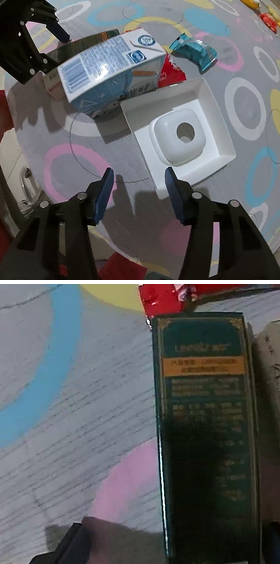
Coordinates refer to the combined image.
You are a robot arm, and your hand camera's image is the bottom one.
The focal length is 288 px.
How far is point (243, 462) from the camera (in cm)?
9.5
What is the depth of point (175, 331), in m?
0.093
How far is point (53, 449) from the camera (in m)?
0.113
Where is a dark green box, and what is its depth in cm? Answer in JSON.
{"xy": [206, 459], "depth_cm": 9.5}
